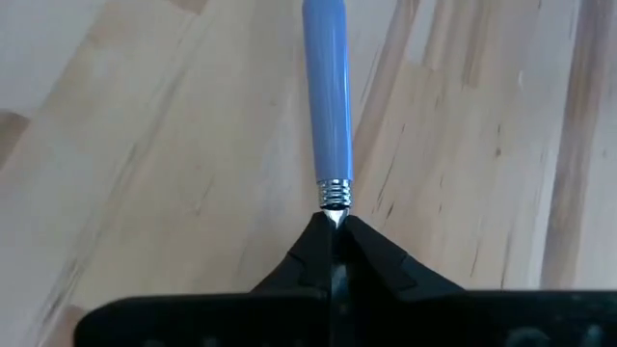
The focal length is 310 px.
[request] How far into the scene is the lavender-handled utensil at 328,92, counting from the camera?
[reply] about 104 millimeters
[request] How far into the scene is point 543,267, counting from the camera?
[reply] about 137 millimeters
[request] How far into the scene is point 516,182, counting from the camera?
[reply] about 144 millimeters
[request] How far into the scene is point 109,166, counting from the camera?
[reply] about 119 millimeters
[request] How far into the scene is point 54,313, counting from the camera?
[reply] about 106 millimeters
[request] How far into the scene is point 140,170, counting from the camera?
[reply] about 121 millimeters
